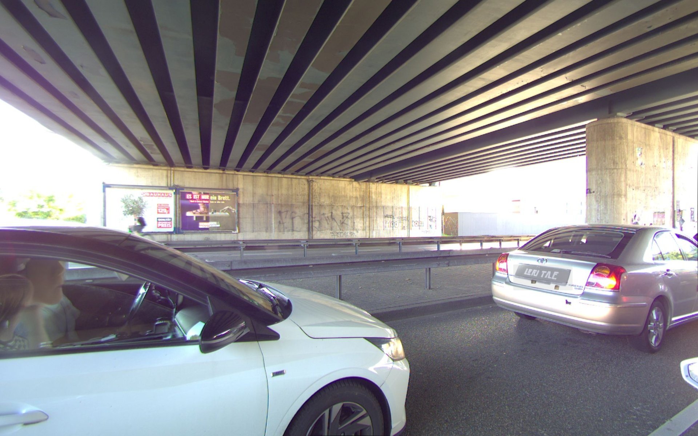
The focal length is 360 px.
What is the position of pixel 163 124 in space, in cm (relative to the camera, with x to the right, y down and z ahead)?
(-755, -369, 1436)

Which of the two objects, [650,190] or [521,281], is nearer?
[521,281]

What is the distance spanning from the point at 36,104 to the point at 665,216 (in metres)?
24.0

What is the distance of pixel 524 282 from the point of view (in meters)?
4.59

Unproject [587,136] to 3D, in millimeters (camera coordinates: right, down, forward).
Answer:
(8320, -2842, 12629)

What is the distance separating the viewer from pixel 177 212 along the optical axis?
22.9 metres

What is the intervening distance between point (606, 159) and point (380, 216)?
19940mm

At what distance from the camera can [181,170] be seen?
23.0 meters

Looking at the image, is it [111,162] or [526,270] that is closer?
[526,270]

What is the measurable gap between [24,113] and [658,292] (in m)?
17.9

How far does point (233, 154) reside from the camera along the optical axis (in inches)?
827

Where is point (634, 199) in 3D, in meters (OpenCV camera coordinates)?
(10.02, -0.71, 12.66)

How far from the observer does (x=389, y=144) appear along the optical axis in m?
18.4

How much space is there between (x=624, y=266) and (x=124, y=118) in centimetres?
1561

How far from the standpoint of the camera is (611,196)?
12.1 metres

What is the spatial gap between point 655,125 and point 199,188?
24.3 meters

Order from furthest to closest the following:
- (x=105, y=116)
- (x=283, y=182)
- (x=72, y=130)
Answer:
(x=283, y=182) → (x=72, y=130) → (x=105, y=116)

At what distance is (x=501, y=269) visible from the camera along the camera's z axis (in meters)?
4.98

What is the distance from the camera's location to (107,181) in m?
20.5

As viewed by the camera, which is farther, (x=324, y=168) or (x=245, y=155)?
(x=324, y=168)

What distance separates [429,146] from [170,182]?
16209mm

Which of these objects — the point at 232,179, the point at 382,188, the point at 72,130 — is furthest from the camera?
the point at 382,188

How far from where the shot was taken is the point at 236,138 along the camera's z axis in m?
16.7
